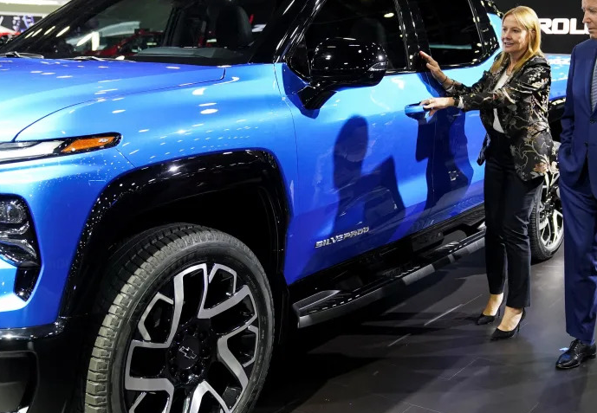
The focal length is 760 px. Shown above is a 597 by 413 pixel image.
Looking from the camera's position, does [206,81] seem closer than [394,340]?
Yes

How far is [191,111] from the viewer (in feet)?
8.03

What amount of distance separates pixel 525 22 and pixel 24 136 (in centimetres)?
243

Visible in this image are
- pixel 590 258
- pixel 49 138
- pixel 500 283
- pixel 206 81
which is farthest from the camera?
pixel 500 283

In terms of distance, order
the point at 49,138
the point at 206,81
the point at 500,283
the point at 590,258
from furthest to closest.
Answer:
1. the point at 500,283
2. the point at 590,258
3. the point at 206,81
4. the point at 49,138

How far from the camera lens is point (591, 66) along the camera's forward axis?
3.30m

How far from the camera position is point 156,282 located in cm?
232

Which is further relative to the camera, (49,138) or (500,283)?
(500,283)

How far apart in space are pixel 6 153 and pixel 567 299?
8.79 feet

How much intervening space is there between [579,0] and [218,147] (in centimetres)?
844

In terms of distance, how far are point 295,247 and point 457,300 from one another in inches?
75.5

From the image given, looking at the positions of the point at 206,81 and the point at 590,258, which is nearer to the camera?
the point at 206,81

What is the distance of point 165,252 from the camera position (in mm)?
2334

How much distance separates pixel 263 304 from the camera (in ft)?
8.92

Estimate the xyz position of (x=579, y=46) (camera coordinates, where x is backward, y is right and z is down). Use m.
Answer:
(-3.41, 1.28, -0.73)

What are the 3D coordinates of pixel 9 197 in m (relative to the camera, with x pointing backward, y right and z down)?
(-2.04, -0.77, -0.02)

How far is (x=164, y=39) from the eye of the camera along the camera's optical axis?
3243 millimetres

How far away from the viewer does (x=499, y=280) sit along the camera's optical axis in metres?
4.13

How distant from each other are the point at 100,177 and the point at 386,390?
1738 millimetres

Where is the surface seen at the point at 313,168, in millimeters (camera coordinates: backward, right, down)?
(-2841, 56, -144)

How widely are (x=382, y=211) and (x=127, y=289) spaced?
1374 mm

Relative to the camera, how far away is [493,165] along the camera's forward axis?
12.4ft

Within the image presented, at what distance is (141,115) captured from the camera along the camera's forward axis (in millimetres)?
2297
